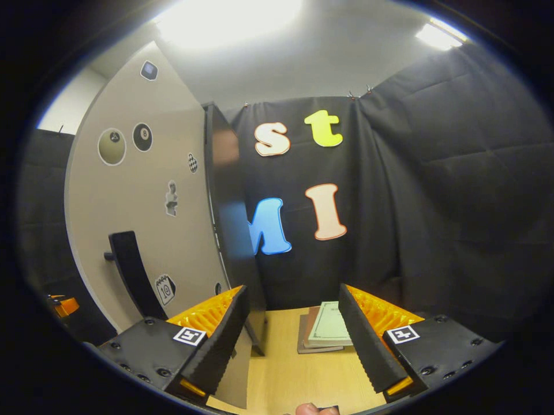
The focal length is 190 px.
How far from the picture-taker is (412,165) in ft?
2.036

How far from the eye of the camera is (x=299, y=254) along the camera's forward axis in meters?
0.872

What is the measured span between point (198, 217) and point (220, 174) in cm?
16.7

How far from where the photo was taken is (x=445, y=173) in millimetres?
460

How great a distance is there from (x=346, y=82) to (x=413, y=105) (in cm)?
59.7

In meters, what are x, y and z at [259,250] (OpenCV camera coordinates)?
(-0.087, 0.233, 0.860)

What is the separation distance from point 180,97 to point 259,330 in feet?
2.472

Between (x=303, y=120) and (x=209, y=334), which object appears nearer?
(x=209, y=334)

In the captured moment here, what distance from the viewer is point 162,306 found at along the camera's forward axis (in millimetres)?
170

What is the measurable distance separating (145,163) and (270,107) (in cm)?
101.9

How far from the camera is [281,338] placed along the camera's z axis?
531 mm

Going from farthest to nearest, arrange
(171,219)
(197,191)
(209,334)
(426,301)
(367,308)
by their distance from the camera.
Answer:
(426,301) > (197,191) > (171,219) > (367,308) > (209,334)

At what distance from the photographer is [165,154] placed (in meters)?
0.255

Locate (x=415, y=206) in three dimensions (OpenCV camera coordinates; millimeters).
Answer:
(571, -11, 606)

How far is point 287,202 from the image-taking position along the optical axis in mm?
897

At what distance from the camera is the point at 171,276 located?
0.709 feet

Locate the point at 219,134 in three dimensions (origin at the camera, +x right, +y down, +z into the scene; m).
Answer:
(-0.173, -0.241, 0.483)

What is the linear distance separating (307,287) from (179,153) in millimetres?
878

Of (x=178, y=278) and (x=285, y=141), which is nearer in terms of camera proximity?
(x=178, y=278)

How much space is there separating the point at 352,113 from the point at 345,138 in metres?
0.238

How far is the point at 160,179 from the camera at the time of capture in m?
0.238

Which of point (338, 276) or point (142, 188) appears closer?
point (142, 188)

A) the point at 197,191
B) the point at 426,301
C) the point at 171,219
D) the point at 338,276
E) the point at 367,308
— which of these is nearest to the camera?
the point at 367,308
